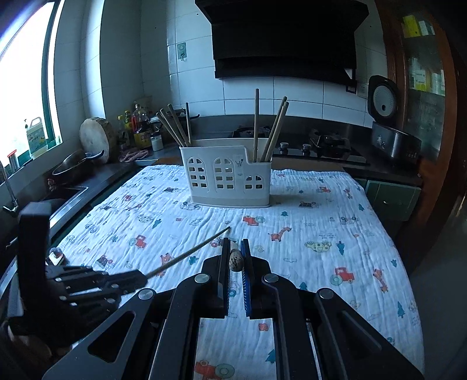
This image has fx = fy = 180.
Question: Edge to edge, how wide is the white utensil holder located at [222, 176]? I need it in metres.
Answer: Best guess: 0.186 m.

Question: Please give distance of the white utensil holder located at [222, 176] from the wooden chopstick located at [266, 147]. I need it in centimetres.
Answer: Close to 10.9 cm.

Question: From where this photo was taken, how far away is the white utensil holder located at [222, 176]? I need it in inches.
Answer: The depth is 14.7 in.

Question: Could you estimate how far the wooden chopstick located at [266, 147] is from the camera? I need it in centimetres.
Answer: Looks like 32.7 cm.

